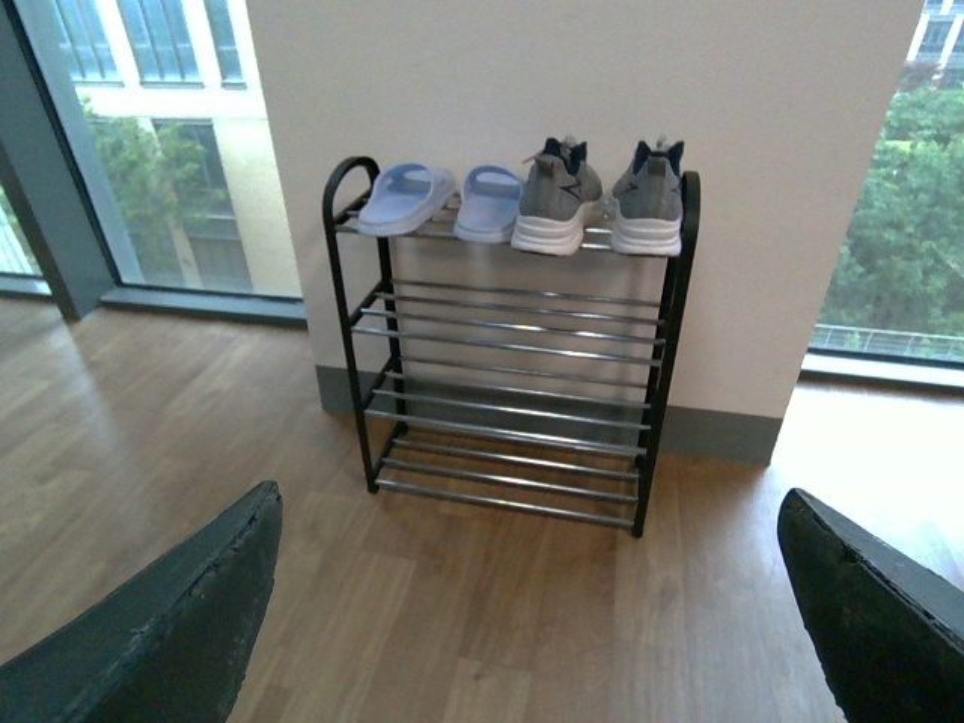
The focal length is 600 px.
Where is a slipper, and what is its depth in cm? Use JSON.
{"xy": [410, 192], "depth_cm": 86.3}
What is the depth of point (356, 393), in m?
1.11
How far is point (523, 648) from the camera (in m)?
0.87
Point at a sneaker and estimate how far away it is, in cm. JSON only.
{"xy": [564, 189], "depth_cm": 74.8}
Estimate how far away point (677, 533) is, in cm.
103.6
